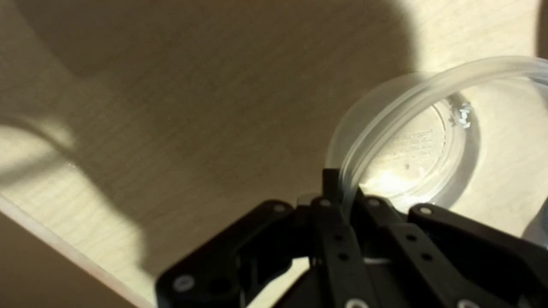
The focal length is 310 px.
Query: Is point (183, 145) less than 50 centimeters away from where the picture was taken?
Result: yes
